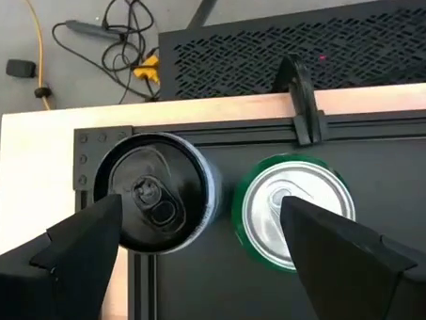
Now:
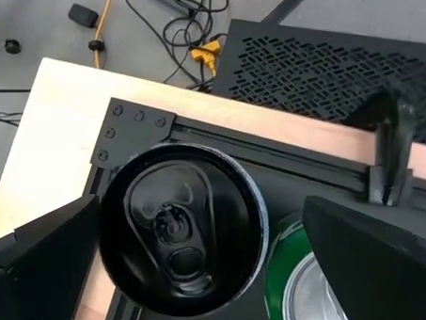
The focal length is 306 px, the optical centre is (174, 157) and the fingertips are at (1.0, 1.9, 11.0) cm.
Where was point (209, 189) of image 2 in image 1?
[163, 160]
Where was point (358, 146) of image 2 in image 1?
[281, 105]
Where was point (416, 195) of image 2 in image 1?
[331, 128]
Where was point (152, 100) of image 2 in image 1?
[109, 121]
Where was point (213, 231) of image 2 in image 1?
[178, 186]
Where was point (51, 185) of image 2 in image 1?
[46, 221]
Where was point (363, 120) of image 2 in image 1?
[280, 84]
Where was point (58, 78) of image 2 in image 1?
[23, 128]
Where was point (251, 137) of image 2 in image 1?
[198, 125]
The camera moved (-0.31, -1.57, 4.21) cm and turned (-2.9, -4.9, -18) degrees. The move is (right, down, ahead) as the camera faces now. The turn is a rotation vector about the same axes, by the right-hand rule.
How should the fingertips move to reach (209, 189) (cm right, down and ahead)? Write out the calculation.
Match in image 1: (163, 160)
Lens distortion: small
Without the rotation = (163, 160) rotated by (2.9, 4.9, 18) degrees = (191, 145)
Shift in y = 145 − 189 = -44 px
Pixels from centre = 145 − 157 = -12 px
Depth = (focal length × move down − pixels from centre × move ahead) ÷ shift = (306 × (-1.57) − (-12) × 4.21) ÷ (-44) = (-480.42 − (-50.52)) ÷ (-44) = -429.9 ÷ (-44) = 9.8 cm
Right of the camera = (x − centre x) × depth ÷ focal length = (209 − 174) × 9.8 ÷ 306 = 1.1 cm
Down from the camera = (y − centre y) × depth ÷ focal length = (189 − 157) × 9.8 ÷ 306 = 1.0 cm
Offset = (right, down, depth) − fingertips = (1.1, 1.0, 9.8) − (1.0, 1.9, 11.0) = (0.1, -0.9, -1.2) cm
Between the fingers? maybe
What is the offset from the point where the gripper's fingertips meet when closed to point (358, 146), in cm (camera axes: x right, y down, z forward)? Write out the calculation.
Match in image 1: (281, 105)
Lens distortion: small
Without the rotation = (281, 105) rotated by (2.9, 4.9, 18) degrees = (326, 129)
Shift in x = 326 − 358 = -32 px
Pixels from centre = 326 − 174 = 152 px
Depth = (focal length × move right − pixels from centre × move ahead) ÷ shift = (306 × (-0.31) − 152 × 4.21) ÷ (-32) = (-94.86 − 639.92) ÷ (-32) = -734.78 ÷ (-32) = 23.0 cm
Right of the camera ≈ 14.0 cm
Down from the camera ≈ -0.8 cm
Offset = (right, down, depth) − fingertips = (14.0, -0.8, 23.0) − (1.0, 1.9, 11.0) = (13.0, -2.7, 12.0) cm
Between the fingers? no
